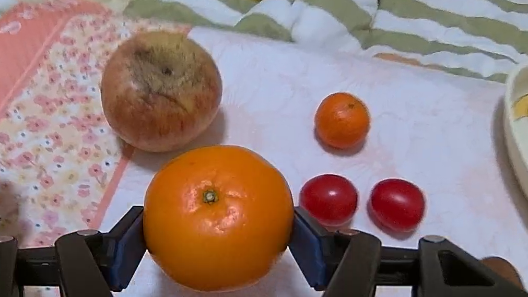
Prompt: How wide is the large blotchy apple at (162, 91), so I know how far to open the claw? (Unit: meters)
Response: Around 0.070 m across.

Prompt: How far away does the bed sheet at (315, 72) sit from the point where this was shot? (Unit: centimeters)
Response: 29.2 cm.

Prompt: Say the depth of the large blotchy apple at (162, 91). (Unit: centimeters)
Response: About 20.3 cm.

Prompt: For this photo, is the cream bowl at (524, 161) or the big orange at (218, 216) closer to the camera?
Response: The big orange is closest.

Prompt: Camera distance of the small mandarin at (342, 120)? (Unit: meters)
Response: The small mandarin at (342, 120) sits about 0.232 m away.

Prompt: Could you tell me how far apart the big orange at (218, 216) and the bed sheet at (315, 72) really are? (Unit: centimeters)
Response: I get 20.3 cm.

